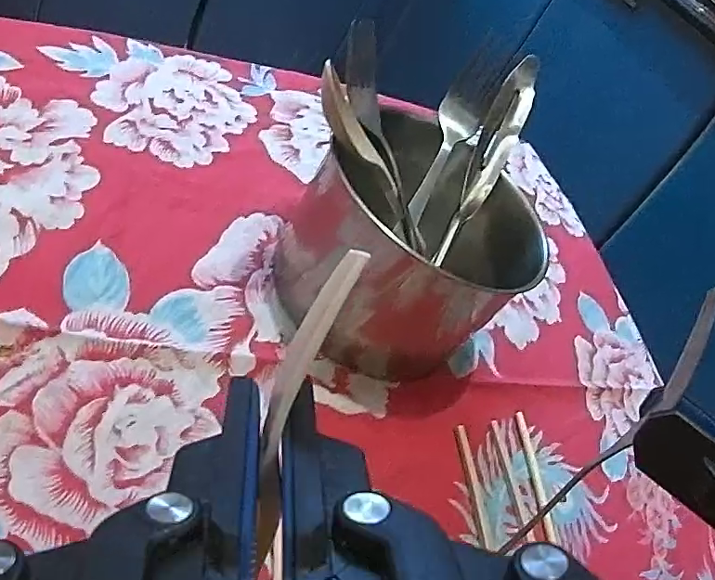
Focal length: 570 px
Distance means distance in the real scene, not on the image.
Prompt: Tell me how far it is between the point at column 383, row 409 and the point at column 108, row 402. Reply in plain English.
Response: 12.7 cm or so.

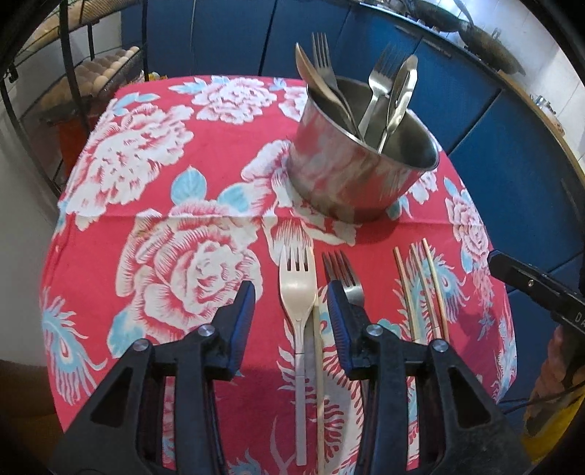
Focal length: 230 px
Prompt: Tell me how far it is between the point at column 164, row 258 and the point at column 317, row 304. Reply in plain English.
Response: 11.4 cm or so.

